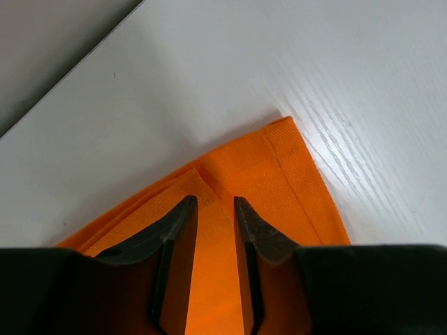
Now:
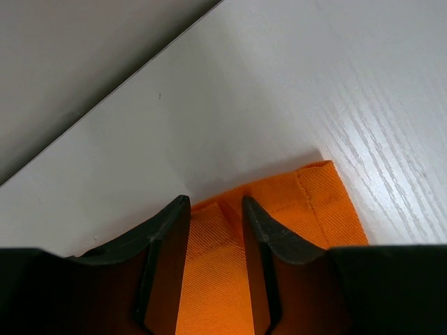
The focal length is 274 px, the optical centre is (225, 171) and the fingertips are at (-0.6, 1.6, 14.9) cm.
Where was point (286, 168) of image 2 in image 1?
[254, 127]
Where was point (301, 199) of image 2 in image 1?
[268, 153]
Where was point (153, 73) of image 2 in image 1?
[105, 54]
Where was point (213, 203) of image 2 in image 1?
[192, 169]
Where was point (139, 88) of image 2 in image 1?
[93, 70]
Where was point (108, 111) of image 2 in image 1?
[64, 95]
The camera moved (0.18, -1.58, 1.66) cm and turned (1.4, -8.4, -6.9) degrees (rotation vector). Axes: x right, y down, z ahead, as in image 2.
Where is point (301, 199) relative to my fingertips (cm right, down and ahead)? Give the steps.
Same point in image 1: (268, 153)
Lens distortion: small
With the camera's turn undone = (268, 153) rotated by (-1.4, 8.4, 6.9) degrees = (312, 167)
Shift in y = 167 - 199 = -32 px
Pixels from centre = 167 - 171 = -4 px
Depth = (focal length · move down - pixels from centre · move ahead) / shift = (274 · (-1.58) - (-4) · 1.66) / (-32) = (-432.92 - (-6.64)) / (-32) = -426.28 / (-32) = 13.3 cm
Right of the camera = (x - centre x) · depth / focal length = (301 - 225) · 13.3 / 274 = 3.7 cm
Down from the camera = (y - centre y) · depth / focal length = (199 - 171) · 13.3 / 274 = 1.4 cm
Offset = (right, down, depth) - fingertips = (3.7, 1.4, 13.3) - (-0.6, 1.6, 14.9) = (4.3, -0.2, -1.6) cm
Between the fingers? maybe
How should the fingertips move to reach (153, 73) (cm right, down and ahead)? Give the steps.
Same point in image 1: (105, 54)
Lens distortion: small, but the shift is too small to rely on once the turn is undone
Estimated depth ≈ 13.9 cm
Right of the camera = (x - centre x) · depth / focal length = (153 - 225) · 13.9 / 274 = -3.7 cm
Down from the camera = (y - centre y) · depth / focal length = (73 - 171) · 13.9 / 274 = -5.0 cm
Offset = (right, down, depth) - fingertips = (-3.7, -5.0, 13.9) - (-0.6, 1.6, 14.9) = (-3.1, -6.6, -1.0) cm
Between the fingers? no
